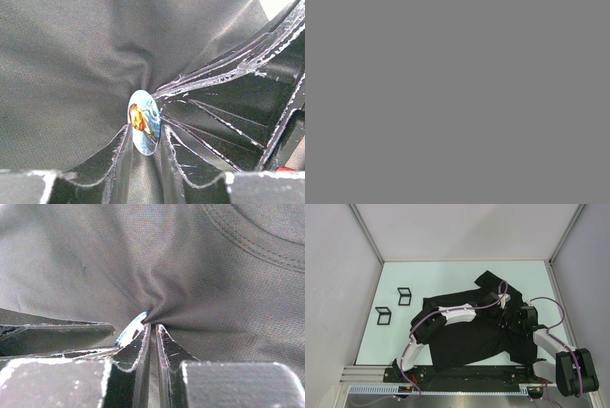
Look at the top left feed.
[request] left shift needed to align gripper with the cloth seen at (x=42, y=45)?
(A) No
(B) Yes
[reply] (B) Yes
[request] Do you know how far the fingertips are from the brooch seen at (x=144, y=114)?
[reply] 1.1 cm
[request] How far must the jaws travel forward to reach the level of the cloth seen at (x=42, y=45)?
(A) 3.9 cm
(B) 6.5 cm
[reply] (A) 3.9 cm
